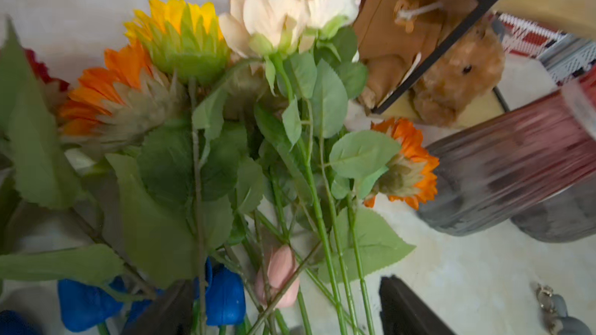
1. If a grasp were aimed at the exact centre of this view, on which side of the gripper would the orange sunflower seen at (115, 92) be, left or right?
left
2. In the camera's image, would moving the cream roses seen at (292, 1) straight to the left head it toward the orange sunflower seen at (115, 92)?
yes
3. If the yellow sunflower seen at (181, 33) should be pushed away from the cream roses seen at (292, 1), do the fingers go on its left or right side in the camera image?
right
